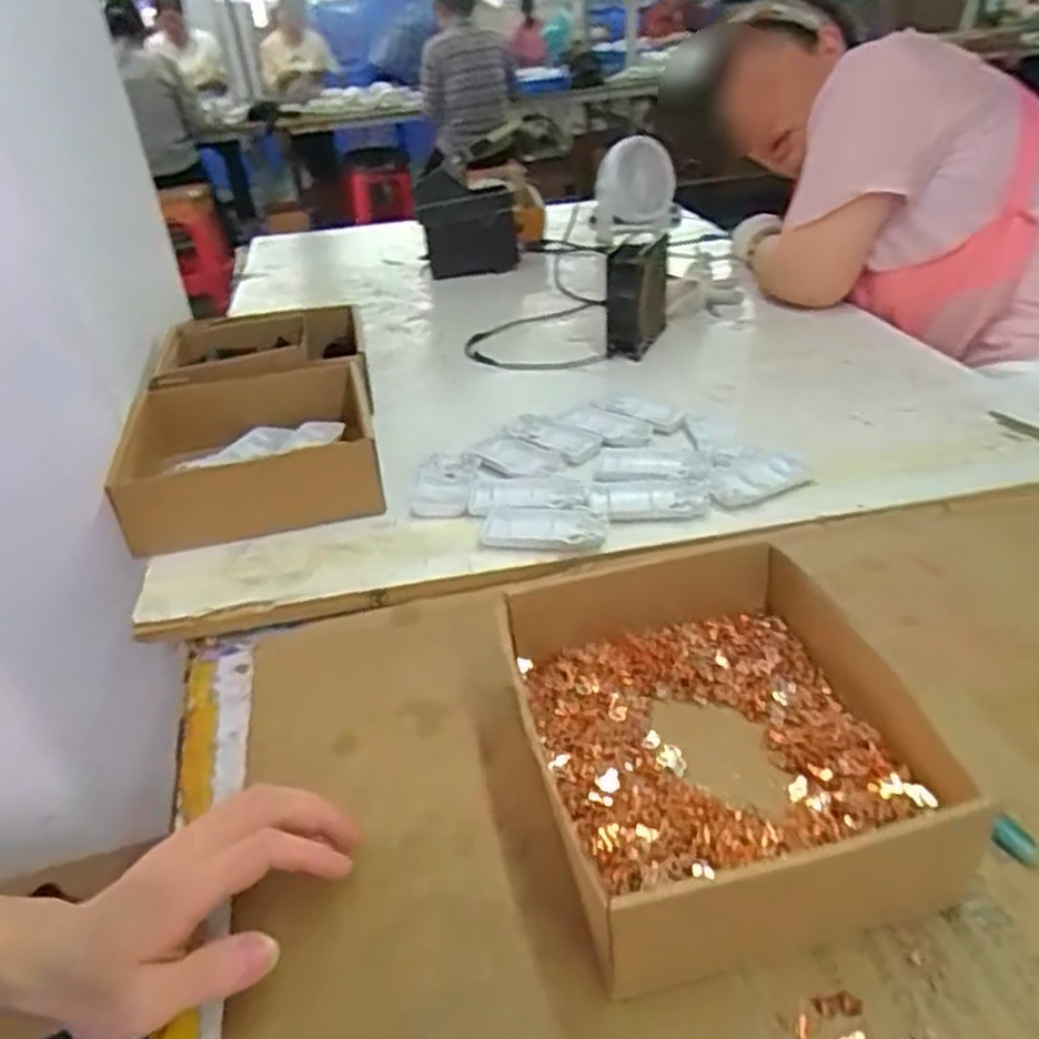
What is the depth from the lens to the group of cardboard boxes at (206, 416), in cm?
82.0
